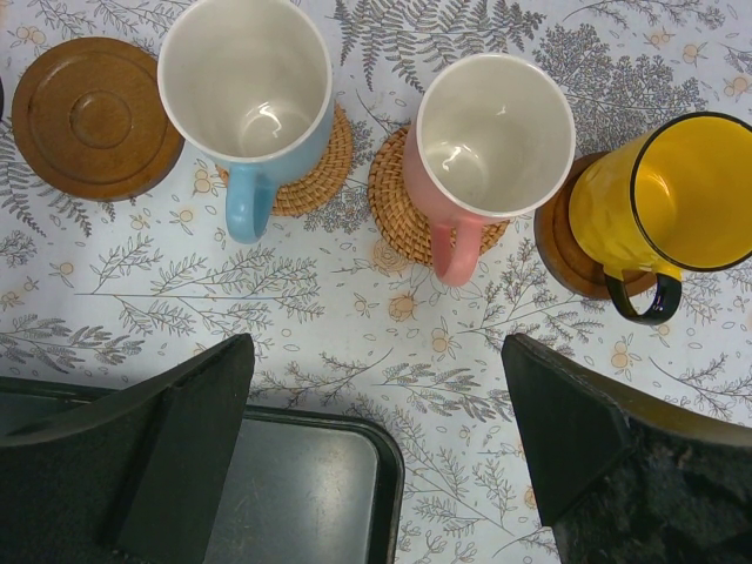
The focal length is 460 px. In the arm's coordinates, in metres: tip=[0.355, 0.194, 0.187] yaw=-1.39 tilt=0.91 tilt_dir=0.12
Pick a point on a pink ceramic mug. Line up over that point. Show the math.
Pink ceramic mug: at (489, 147)
Going straight down, the gripper lands at: (362, 322)
Error right in the image ≈ 0.084 m
Error up in the image ≈ 0.118 m
Image right, in the arm's axes = (cos(yaw), sin(yaw)) = (cos(-1.39), sin(-1.39)) = (0.180, -0.984)
Image up, in the arm's axes = (-sin(yaw), cos(yaw)) = (0.984, 0.180)
Move = error right × image right + error up × image up = 0.084 × (0.180, -0.984) + 0.118 × (0.984, 0.180) = (0.131, -0.061) m
Target = tip + move = (0.355, 0.194) + (0.131, -0.061) = (0.486, 0.133) m
Distance to move = √(0.131² + (-0.061)²) = 0.145 m
Lined up already (within 0.02 m)? 0.145 ≥ 0.02, so no
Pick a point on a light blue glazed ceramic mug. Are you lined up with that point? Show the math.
Light blue glazed ceramic mug: at (243, 71)
Going straight down, the gripper lands at: (362, 322)
Error right in the image ≈ -0.073 m
Error up in the image ≈ 0.154 m
Image right, in the arm's axes = (cos(yaw), sin(yaw)) = (cos(-1.39), sin(-1.39)) = (0.180, -0.984)
Image up, in the arm's axes = (-sin(yaw), cos(yaw)) = (0.984, 0.180)
Move = error right × image right + error up × image up = -0.073 × (0.180, -0.984) + 0.154 × (0.984, 0.180) = (0.138, 0.100) m
Target = tip + move = (0.355, 0.194) + (0.138, 0.100) = (0.493, 0.294) m
Distance to move = √(0.138² + 0.100²) = 0.170 m
Lined up (within 0.02 m)? 0.170 ≥ 0.02, so no
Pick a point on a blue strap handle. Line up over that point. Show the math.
Blue strap handle: at (252, 193)
Going straight down, the gripper lands at: (362, 322)
Error right in the image ≈ -0.057 m
Error up in the image ≈ 0.067 m
Image right, in the arm's axes = (cos(yaw), sin(yaw)) = (cos(-1.39), sin(-1.39)) = (0.180, -0.984)
Image up, in the arm's axes = (-sin(yaw), cos(yaw)) = (0.984, 0.180)
Move = error right × image right + error up × image up = -0.057 × (0.180, -0.984) + 0.067 × (0.984, 0.180) = (0.056, 0.068) m
Target = tip + move = (0.355, 0.194) + (0.056, 0.068) = (0.411, 0.262) m
Distance to move = √(0.056² + 0.068²) = 0.088 m
Lined up already (within 0.02 m)? 0.088 ≥ 0.02, so no
